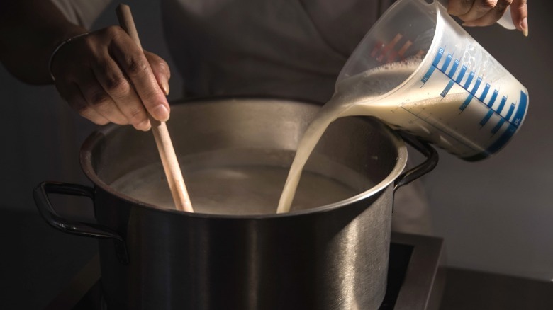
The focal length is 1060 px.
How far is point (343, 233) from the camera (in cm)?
91.2
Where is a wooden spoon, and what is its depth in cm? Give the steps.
Pixel: (159, 129)
Endpoints: (121, 4), (186, 211)
Size in pixels = √((186 - 121)² + (211 - 4)²) = 217 px
Physical size ≈ 21.0 cm
Depth = focal length × physical size / size in pixels = 1060 × 21.0 / 217 = 102.6 cm
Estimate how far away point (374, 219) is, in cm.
93.6
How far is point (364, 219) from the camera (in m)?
0.924
